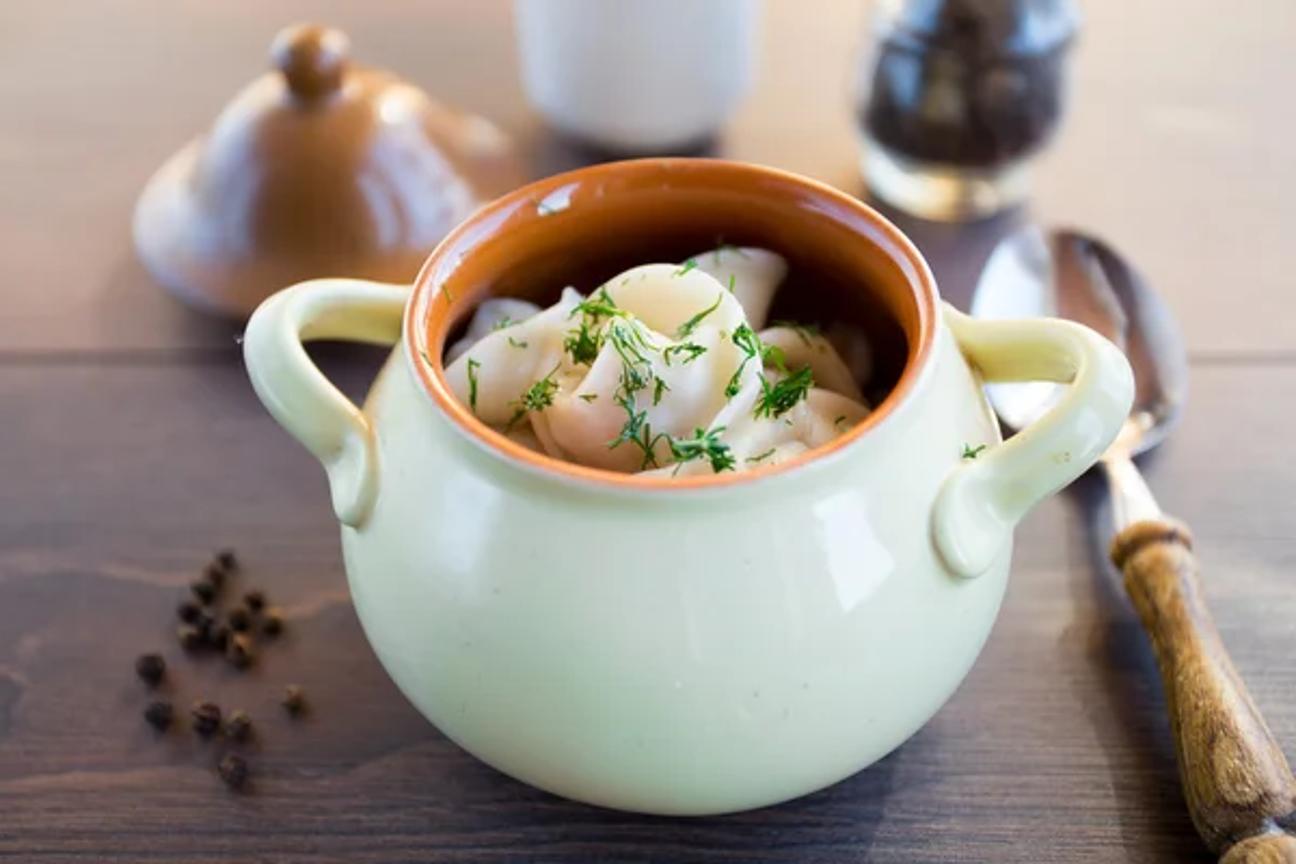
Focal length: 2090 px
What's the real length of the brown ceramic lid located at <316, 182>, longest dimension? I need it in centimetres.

roughly 9.2 cm

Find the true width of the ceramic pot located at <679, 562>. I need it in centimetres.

roughly 12.9 cm

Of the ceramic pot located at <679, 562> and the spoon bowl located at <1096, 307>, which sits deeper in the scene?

the spoon bowl

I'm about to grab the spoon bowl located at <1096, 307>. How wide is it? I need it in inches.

roughly 1.9 in

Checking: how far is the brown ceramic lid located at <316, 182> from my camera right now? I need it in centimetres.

roughly 51.0 cm

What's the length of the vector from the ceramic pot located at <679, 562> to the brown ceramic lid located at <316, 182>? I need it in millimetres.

roughly 201 mm

